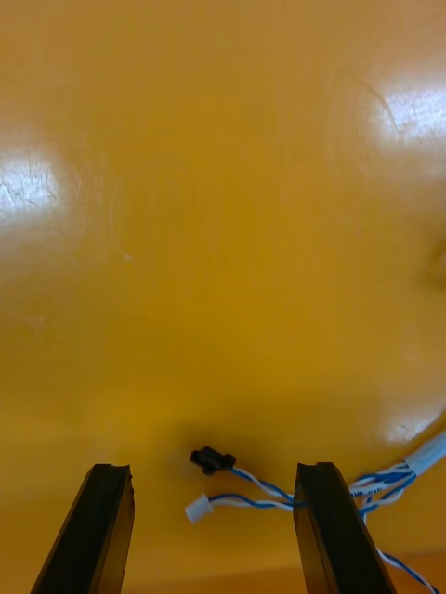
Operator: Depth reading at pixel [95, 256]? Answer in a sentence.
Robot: Pixel [95, 256] appears at a camera distance of 10.8 cm.
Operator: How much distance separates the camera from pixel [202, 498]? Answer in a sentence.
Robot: The camera is separated from pixel [202, 498] by 12.4 cm.
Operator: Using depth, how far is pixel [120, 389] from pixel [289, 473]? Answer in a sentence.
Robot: distance from pixel [120, 389] to pixel [289, 473] is roughly 6.4 cm
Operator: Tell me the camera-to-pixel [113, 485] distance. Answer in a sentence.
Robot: Pixel [113, 485] is at a depth of 9.2 cm.
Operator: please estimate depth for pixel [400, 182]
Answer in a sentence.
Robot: The camera sees pixel [400, 182] at a depth of 10.2 cm.
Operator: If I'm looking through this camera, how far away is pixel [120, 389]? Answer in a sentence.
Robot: Pixel [120, 389] lies at roughly 11.8 cm from the camera.
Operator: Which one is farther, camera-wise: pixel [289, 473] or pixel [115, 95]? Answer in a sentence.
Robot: In terms of distance to the camera, between pixel [289, 473] and pixel [115, 95] the larger belongs to pixel [289, 473].
